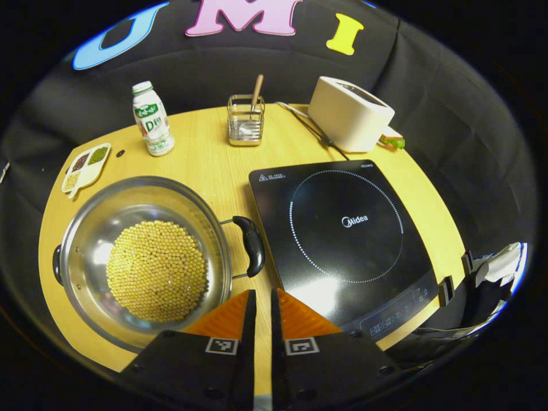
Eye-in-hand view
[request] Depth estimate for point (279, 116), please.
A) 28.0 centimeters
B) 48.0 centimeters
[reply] B) 48.0 centimeters
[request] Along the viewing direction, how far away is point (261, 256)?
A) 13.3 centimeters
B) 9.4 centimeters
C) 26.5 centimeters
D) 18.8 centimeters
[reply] D) 18.8 centimeters
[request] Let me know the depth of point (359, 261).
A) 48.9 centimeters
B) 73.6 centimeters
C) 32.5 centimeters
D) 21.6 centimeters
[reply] D) 21.6 centimeters
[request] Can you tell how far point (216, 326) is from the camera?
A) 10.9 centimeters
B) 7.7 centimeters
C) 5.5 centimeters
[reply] B) 7.7 centimeters
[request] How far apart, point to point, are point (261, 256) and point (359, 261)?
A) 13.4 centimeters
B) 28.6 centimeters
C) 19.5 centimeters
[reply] A) 13.4 centimeters
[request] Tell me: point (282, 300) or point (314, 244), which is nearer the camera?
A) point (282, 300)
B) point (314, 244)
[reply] A) point (282, 300)
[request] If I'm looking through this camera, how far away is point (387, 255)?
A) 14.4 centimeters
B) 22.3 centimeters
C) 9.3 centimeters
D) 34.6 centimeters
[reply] B) 22.3 centimeters
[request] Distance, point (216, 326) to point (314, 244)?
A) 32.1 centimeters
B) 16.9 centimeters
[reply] B) 16.9 centimeters
